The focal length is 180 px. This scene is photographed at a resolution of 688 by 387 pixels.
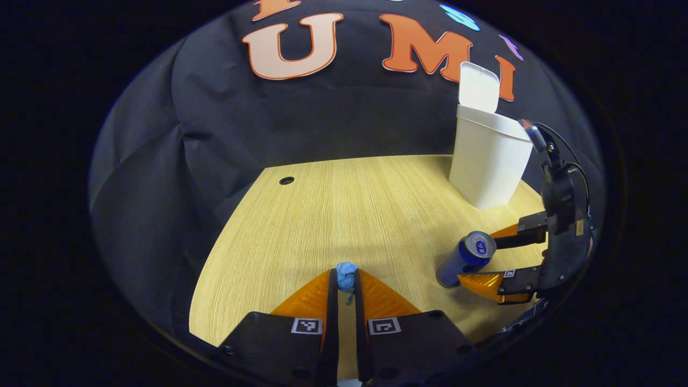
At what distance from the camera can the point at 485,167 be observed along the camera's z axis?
0.959ft

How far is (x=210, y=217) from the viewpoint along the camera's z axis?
456 mm

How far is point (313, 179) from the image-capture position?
0.496 metres

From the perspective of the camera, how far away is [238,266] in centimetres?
25.5

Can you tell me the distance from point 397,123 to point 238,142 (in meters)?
0.538

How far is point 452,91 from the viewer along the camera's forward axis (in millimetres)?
388

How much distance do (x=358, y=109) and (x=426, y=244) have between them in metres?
0.453

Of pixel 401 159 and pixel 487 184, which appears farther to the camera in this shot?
pixel 401 159

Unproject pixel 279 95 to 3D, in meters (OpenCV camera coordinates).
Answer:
(-0.197, -0.349, 0.409)

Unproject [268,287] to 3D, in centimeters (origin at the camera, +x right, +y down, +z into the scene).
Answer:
(-12.4, 16.6, 22.5)

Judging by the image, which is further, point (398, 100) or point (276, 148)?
point (276, 148)

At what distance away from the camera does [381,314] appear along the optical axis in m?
0.072

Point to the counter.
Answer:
(349, 209)

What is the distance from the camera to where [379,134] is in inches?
20.82

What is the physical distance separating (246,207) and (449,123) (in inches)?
28.37

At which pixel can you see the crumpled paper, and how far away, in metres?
[346, 274], 0.122 metres

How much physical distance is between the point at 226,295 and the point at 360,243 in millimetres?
275

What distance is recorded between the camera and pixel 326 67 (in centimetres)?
35.4

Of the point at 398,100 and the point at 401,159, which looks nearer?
the point at 398,100
